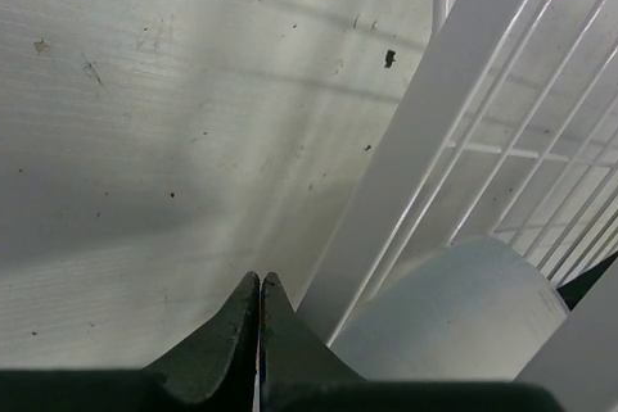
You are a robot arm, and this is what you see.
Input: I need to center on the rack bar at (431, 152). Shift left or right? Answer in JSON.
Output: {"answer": "right"}
